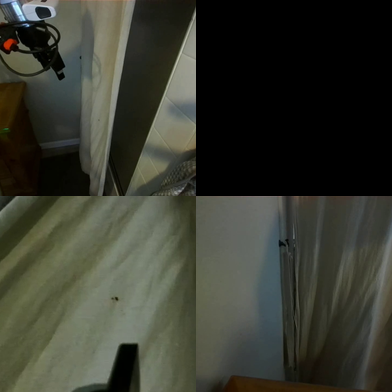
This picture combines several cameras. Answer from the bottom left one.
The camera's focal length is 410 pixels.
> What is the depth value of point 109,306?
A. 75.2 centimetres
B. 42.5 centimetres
B. 42.5 centimetres
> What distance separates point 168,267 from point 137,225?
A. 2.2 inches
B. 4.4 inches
B. 4.4 inches
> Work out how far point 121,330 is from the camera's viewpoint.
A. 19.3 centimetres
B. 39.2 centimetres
B. 39.2 centimetres
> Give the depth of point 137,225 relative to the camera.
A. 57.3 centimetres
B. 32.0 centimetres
A. 57.3 centimetres
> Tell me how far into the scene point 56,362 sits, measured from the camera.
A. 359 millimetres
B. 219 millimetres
A. 359 millimetres
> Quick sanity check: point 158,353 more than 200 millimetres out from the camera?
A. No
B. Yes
B. Yes
